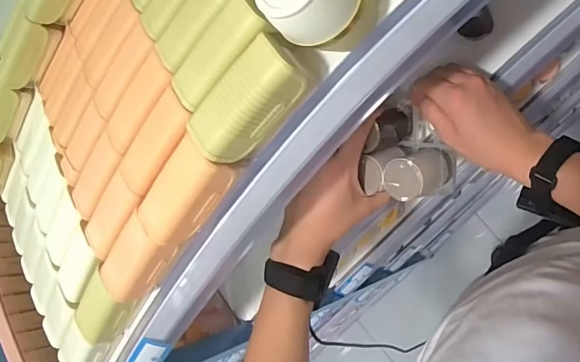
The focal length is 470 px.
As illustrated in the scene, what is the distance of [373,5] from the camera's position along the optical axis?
0.977 feet

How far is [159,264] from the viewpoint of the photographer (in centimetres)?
37.4

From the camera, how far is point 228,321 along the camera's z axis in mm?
723

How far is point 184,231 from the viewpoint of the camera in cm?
35.5

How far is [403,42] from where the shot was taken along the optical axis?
0.307m

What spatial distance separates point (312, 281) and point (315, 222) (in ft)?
0.197

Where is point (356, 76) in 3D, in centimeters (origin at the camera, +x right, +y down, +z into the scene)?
(4.4, -7.3, 31.6)

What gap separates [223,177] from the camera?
0.326m

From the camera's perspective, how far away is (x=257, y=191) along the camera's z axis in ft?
1.191

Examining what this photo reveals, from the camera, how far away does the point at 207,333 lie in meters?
0.680

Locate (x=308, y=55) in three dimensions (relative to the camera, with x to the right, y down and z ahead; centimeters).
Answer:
(0.9, -8.9, 32.6)

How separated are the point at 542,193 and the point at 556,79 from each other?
1.499 ft

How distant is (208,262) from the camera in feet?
1.312

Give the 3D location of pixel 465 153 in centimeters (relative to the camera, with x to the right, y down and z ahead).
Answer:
(17.1, -2.8, 43.3)
